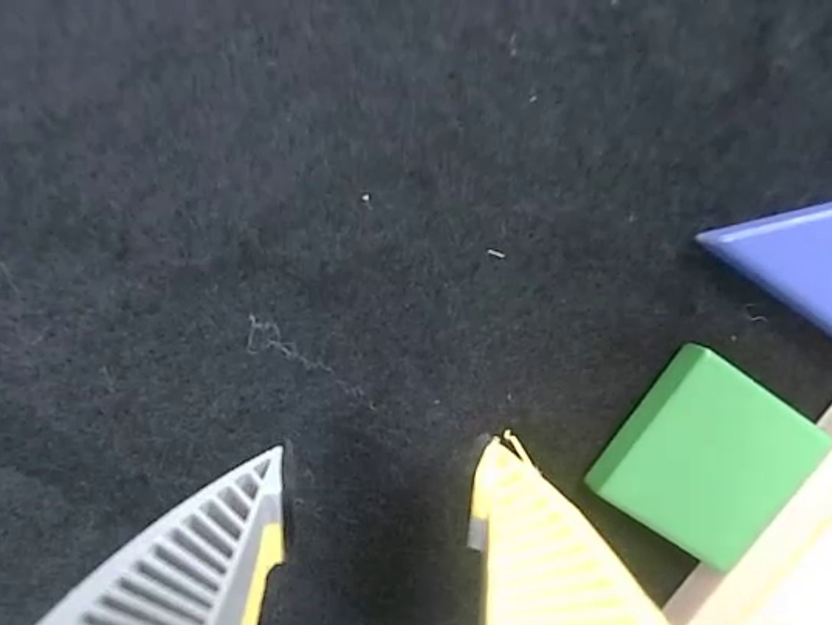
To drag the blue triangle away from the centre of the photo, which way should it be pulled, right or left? right
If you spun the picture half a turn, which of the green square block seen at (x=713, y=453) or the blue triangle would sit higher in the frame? the green square block
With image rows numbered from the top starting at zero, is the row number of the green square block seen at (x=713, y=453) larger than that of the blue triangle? yes
